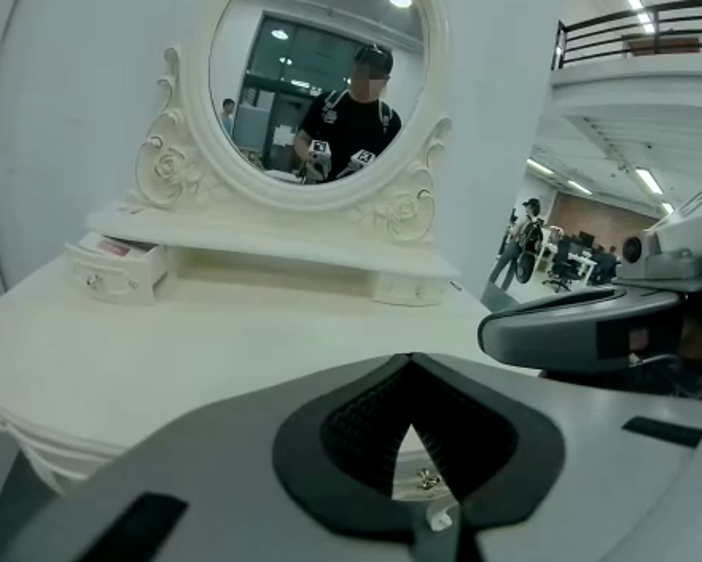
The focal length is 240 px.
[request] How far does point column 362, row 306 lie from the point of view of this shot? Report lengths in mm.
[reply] The depth is 488 millimetres.
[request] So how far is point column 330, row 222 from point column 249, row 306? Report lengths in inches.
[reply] Around 9 inches.
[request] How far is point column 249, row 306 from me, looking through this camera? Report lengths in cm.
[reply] Point column 249, row 306 sits about 42 centimetres away.
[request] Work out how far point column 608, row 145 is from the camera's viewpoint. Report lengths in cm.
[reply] It's about 197 centimetres away.
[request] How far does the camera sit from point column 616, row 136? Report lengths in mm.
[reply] Depth: 1662 millimetres.
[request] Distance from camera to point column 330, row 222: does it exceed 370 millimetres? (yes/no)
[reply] yes
